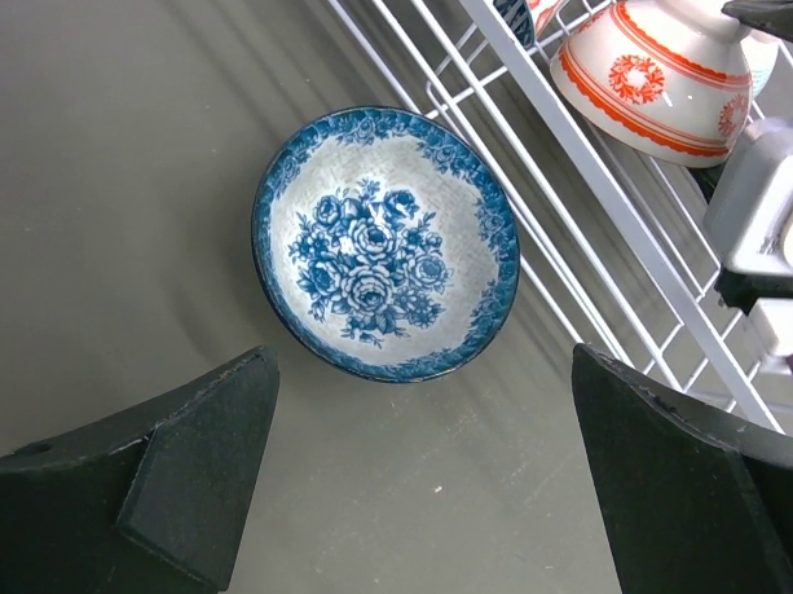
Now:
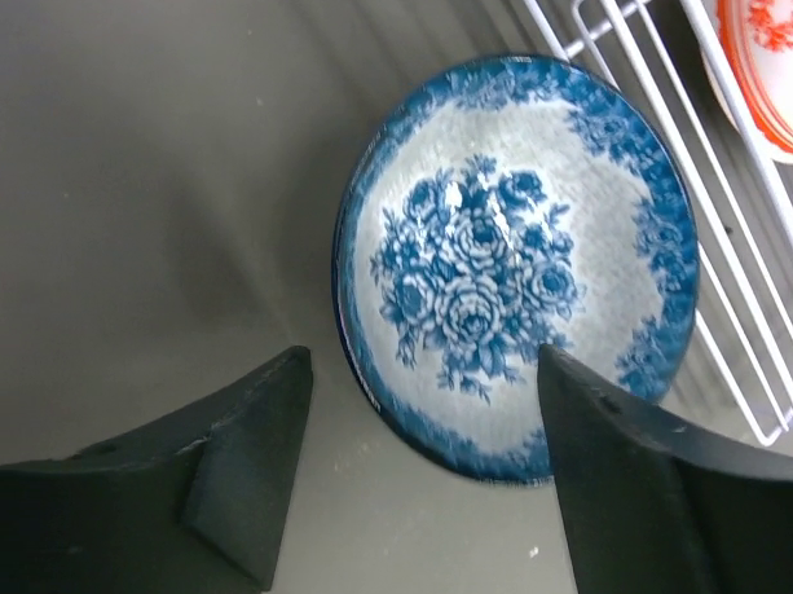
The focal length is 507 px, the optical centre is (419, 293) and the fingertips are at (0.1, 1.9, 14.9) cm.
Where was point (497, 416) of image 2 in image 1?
[385, 354]
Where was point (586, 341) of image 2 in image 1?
[454, 305]
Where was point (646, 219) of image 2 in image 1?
[482, 213]
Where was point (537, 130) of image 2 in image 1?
[401, 158]
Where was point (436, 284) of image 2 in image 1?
[342, 270]
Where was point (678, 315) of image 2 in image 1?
[508, 274]
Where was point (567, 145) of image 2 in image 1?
[424, 168]
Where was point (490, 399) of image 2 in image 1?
[382, 346]
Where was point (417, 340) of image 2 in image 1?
[327, 306]
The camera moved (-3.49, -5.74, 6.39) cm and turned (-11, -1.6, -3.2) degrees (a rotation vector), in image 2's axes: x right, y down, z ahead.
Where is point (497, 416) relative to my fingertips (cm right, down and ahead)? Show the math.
Same point in image 1: (385, 354)
Lens distortion: small
Corrected for the turn = (385, 354) rotated by (11, 1.6, 3.2) degrees = (399, 255)
Parallax in y = 255 - 416 = -161 px
Pixels from centre = 255 - 293 = -38 px
Depth = (focal length · move down - pixels from centre · move ahead) / parallax = (507 · (-5.74) - (-38) · 6.39) / (-161) = (-2910.18 - (-242.82)) / (-161) = -2667.36 / (-161) = 16.6 cm
Right of the camera = (x - centre x) · depth / focal length = (497 - 419) · 16.6 / 507 = 2.6 cm
Down from the camera = (y - centre y) · depth / focal length = (416 - 293) · 16.6 / 507 = 4.0 cm
From the fingertips = (right, down, depth) - fingertips = (2.6, 4.0, 16.6) - (0.1, 1.9, 14.9) = (2.5, 2.1, 1.7) cm
Between the fingers? no
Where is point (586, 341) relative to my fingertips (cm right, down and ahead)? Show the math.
Same point in image 1: (454, 305)
Lens distortion: small
Corrected for the turn = (454, 305) rotated by (11, 1.6, 3.2) degrees = (471, 209)
Parallax in y = 209 - 341 = -132 px
Pixels from centre = 209 - 293 = -84 px
Depth = (focal length · move down - pixels from centre · move ahead) / parallax = (507 · (-5.74) - (-84) · 6.39) / (-132) = (-2910.18 - (-536.76)) / (-132) = -2373.42 / (-132) = 18.0 cm
Right of the camera = (x - centre x) · depth / focal length = (586 - 419) · 18.0 / 507 = 5.9 cm
Down from the camera = (y - centre y) · depth / focal length = (341 - 293) · 18.0 / 507 = 1.7 cm
From the fingertips = (right, down, depth) - fingertips = (5.9, 1.7, 18.0) - (0.1, 1.9, 14.9) = (5.8, -0.2, 3.1) cm
Between the fingers? no
